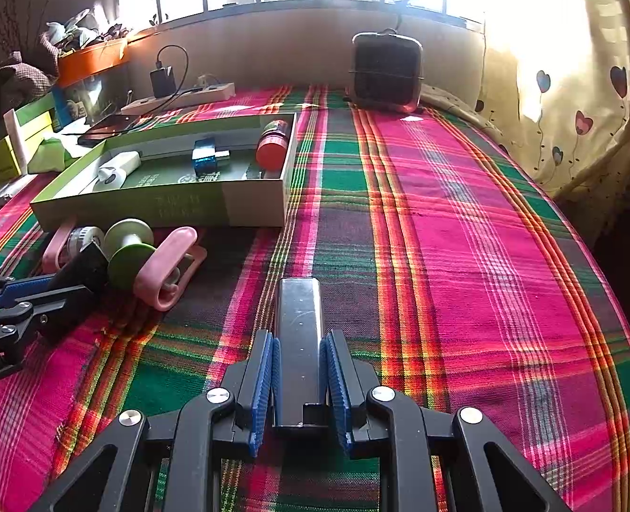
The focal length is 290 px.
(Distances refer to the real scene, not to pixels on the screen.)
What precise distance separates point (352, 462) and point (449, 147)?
1.144 feet

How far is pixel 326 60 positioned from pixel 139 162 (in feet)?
1.617

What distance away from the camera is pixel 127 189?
0.165 meters

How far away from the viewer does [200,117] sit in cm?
39.8

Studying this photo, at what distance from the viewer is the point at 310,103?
0.438 meters

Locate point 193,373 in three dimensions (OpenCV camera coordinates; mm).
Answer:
(-54, 53, 115)

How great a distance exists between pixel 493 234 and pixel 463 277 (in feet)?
0.210

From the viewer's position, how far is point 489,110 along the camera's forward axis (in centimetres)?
51.1

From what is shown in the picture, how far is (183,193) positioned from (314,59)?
564 mm

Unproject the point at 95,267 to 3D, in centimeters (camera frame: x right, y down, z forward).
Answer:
(-12.6, 0.5, 13.3)

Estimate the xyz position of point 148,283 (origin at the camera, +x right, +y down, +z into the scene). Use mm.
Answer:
(-83, 14, 128)

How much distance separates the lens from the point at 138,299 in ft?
0.475

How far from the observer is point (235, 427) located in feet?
0.220

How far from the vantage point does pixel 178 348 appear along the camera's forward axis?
0.407 feet

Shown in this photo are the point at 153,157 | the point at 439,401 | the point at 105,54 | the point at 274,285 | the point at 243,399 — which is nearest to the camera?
the point at 243,399

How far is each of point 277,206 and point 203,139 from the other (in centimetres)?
15.9

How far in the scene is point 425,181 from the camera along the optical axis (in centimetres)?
24.5

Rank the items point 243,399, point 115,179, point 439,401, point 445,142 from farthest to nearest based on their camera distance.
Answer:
1. point 445,142
2. point 115,179
3. point 439,401
4. point 243,399

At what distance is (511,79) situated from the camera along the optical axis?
0.427 metres

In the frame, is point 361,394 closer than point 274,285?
Yes

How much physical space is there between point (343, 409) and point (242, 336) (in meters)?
0.073

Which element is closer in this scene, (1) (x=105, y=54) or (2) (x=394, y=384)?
(2) (x=394, y=384)

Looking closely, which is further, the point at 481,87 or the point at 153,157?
the point at 481,87
